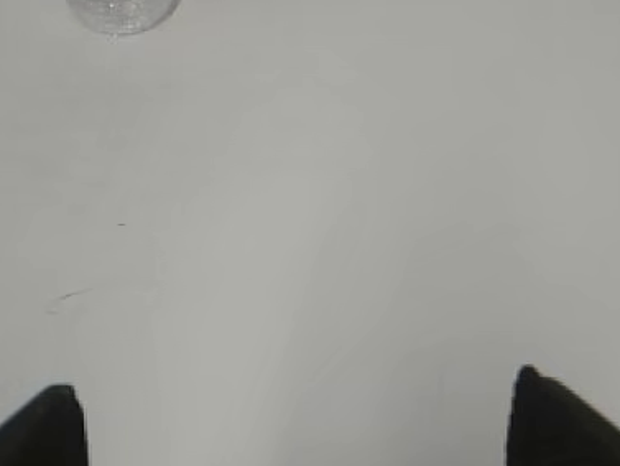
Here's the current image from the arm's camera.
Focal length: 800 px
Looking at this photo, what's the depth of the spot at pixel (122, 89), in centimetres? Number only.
46.0
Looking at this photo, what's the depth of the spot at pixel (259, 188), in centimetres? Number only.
41.9
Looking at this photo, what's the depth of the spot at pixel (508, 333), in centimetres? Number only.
37.2
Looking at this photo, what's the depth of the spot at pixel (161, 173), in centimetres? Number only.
42.4
